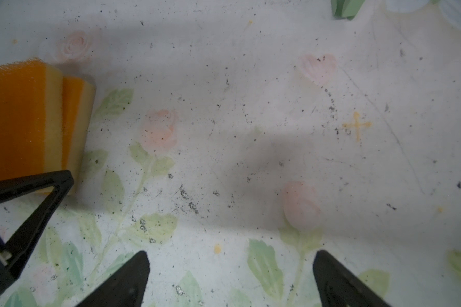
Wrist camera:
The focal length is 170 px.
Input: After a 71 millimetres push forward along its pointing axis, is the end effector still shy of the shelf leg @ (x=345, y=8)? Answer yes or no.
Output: Yes
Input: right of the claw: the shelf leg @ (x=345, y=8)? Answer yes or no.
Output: Yes
